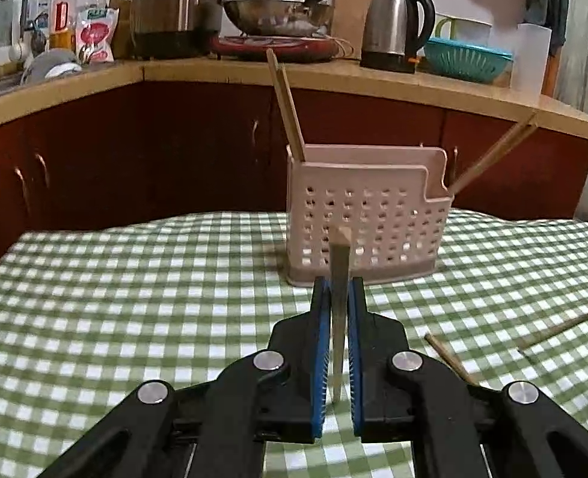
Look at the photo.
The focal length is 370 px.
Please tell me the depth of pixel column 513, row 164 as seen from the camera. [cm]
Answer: 67.6
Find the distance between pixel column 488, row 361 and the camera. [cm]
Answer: 31.1
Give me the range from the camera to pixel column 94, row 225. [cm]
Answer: 76.8
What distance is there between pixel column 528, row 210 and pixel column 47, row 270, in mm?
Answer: 905
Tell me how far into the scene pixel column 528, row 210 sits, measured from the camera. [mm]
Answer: 714
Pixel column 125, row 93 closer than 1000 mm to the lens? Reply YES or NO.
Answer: YES.
